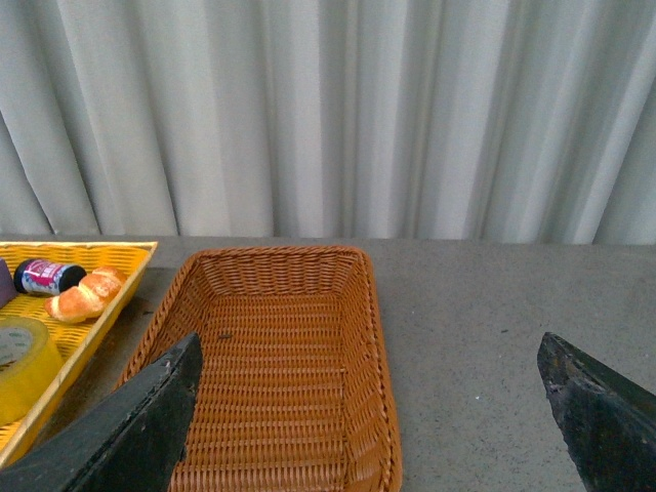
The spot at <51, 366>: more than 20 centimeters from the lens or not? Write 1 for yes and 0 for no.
1
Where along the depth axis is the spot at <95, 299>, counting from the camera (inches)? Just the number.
19.7
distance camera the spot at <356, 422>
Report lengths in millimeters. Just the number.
370
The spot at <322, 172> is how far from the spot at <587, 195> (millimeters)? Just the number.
451
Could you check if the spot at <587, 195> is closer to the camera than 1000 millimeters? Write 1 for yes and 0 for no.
1
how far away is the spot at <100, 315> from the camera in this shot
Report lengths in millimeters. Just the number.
507
